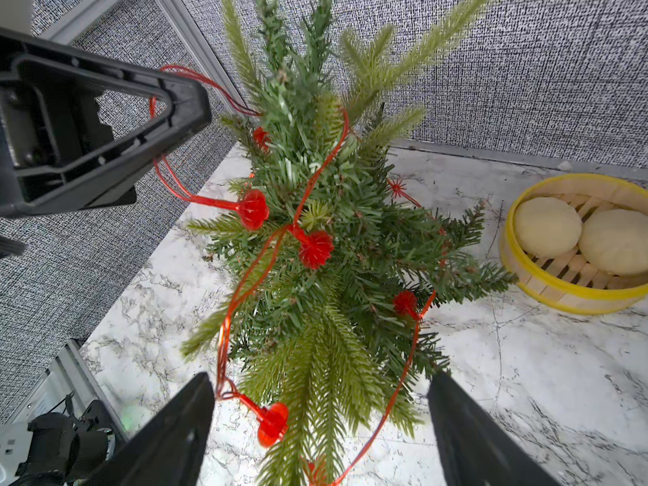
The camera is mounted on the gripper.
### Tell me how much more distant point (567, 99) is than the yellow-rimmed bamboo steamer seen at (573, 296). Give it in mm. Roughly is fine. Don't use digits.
Fifty-two millimetres

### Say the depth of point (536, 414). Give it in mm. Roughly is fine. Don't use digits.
Three hundred twenty-six millimetres

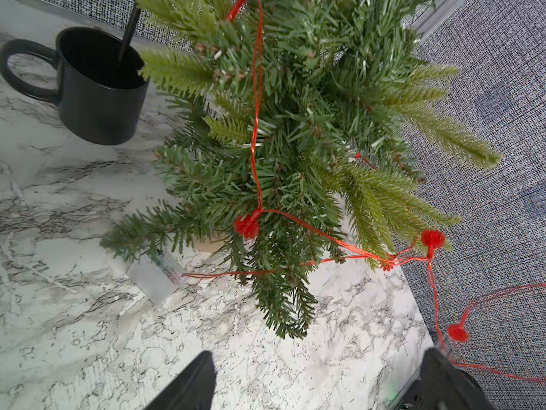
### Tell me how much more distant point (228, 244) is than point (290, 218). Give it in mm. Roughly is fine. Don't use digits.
Fifty-three millimetres

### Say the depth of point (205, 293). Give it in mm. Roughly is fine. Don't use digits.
Three hundred sixty millimetres

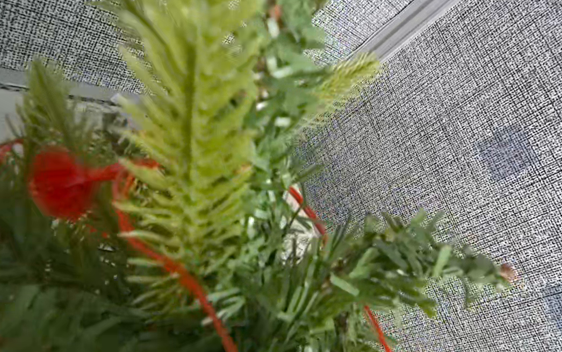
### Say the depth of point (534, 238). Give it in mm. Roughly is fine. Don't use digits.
Five hundred thirty millimetres

